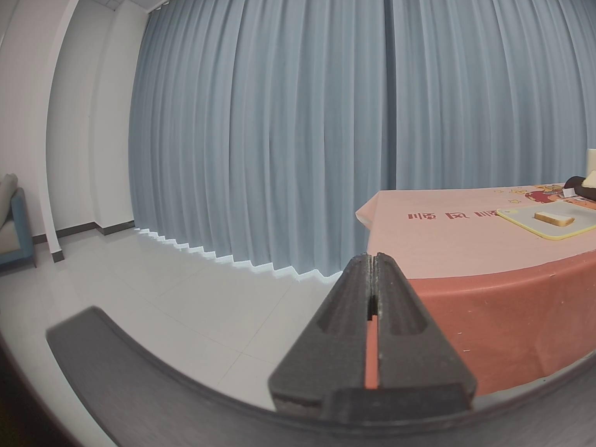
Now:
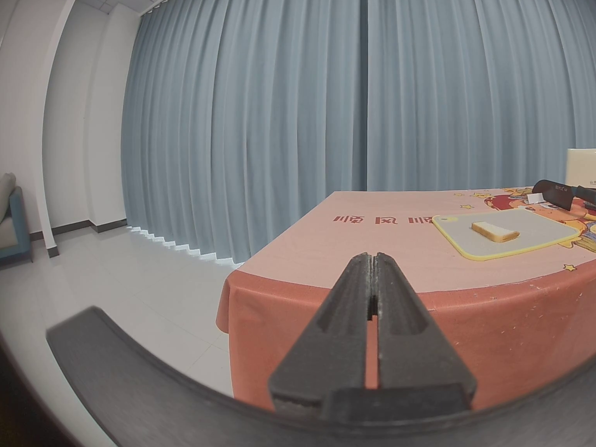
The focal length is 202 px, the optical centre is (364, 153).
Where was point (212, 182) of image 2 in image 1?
[230, 183]
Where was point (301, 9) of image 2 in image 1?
[323, 8]
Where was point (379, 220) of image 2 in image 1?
[449, 215]
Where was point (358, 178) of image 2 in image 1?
[385, 177]
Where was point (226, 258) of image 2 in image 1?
[244, 261]
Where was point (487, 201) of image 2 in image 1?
[529, 197]
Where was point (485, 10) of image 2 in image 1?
[504, 14]
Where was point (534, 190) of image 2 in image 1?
[566, 185]
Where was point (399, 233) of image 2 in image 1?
[478, 225]
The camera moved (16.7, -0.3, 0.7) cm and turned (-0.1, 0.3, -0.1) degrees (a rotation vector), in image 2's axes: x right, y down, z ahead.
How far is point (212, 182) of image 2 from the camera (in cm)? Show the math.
In image 1: (230, 183)
Lens distortion: too large to triangulate
Estimated depth ≈ 133.5 cm
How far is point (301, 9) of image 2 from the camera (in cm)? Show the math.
In image 1: (323, 8)
Lens distortion: too large to triangulate
Estimated depth ≈ 128.1 cm
